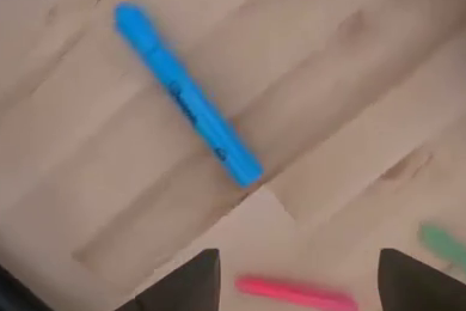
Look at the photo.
<question>To push the pink marker at (333, 303) closer to the blue marker at (212, 126), which way in the camera image should the gripper shove it, left or right?</question>
<answer>left</answer>
<question>Suppose a pointer is wrongly resting on the blue marker at (212, 126) instead of the pink marker at (333, 303). To fix it, should it slide left or right in the picture?</question>
<answer>right</answer>
